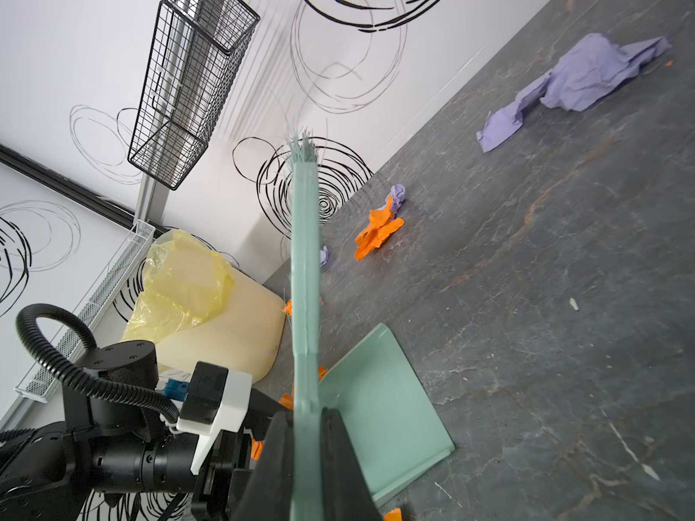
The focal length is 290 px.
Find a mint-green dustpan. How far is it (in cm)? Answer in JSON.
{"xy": [371, 386], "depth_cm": 32.2}
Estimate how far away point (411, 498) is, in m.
0.228
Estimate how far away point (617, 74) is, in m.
0.228
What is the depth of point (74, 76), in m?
0.622
